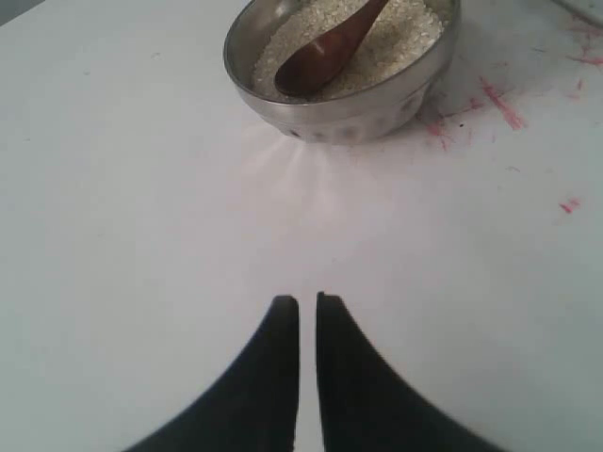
Compared with the spot at [415, 295], is the spot at [23, 226] farther from the camera?
Yes
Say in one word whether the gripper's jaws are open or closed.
Open
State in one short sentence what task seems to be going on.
The gripper seems to be approaching a metal bowl of grains with a spoon in it, perhaps to scoop or stir.
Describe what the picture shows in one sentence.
A metal bowl of pale grains with a brown spoon in it sits on a white surface with red marks, with dark gripper fingers in the foreground.
From the camera's point of view, is the spot at [115, 347] more than 20 cm away?
Yes
